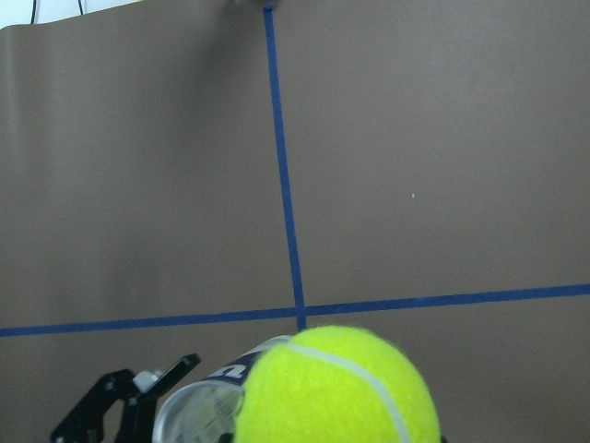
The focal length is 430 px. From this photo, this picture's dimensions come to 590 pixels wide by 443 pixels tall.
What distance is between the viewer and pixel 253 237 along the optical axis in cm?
47.6

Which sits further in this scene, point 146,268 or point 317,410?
point 146,268

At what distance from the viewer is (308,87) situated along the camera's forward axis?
48.3 cm

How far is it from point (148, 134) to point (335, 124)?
0.746 feet

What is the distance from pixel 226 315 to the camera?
18.80 inches

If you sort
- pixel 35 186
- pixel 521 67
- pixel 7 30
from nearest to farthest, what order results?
pixel 521 67
pixel 35 186
pixel 7 30

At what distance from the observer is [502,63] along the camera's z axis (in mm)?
443

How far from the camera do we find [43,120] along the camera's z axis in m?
0.55

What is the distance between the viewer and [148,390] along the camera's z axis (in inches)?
12.70

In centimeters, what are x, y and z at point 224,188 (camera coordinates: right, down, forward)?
(-8.1, -3.6, 49.0)

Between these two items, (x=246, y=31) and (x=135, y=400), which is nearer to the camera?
(x=135, y=400)

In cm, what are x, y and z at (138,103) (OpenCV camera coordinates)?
(-19.4, -14.4, 52.6)

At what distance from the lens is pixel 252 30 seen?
505 mm

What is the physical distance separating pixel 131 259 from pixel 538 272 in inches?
17.36

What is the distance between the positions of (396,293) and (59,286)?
40.2 centimetres

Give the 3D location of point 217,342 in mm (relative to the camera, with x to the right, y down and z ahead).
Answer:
(-86, 136, 470)

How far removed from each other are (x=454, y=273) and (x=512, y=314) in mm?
65

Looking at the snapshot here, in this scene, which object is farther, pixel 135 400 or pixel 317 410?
pixel 135 400

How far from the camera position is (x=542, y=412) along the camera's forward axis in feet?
1.31

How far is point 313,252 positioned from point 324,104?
0.543 ft

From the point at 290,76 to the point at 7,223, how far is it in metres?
0.41

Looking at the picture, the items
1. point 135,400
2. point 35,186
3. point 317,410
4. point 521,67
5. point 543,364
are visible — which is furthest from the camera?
point 35,186

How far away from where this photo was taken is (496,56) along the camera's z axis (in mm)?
445
